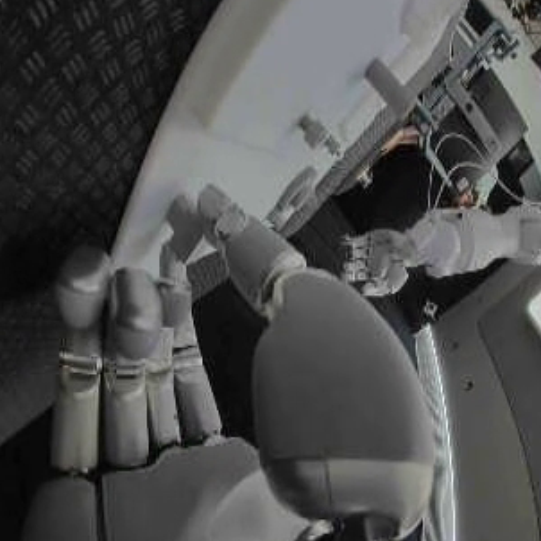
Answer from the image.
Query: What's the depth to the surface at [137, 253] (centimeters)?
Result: The camera sees the surface at [137, 253] at a depth of 12.0 cm.
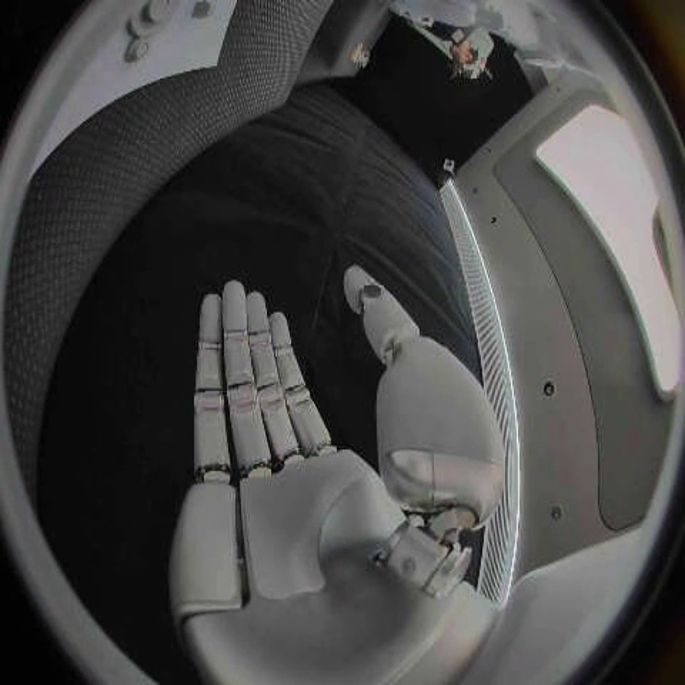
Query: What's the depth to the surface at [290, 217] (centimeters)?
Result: The camera sees the surface at [290, 217] at a depth of 76.9 cm.
